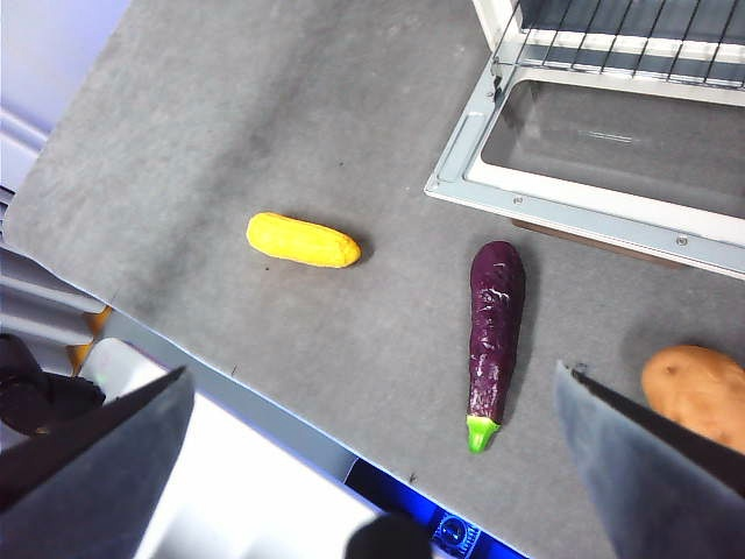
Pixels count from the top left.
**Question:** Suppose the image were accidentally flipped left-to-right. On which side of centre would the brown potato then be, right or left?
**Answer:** left

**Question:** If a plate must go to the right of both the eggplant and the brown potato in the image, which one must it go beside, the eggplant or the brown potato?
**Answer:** the brown potato

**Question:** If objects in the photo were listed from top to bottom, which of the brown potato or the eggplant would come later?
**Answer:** the brown potato

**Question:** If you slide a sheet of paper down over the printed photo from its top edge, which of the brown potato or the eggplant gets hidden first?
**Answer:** the eggplant

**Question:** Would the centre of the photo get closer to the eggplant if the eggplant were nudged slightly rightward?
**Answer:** no

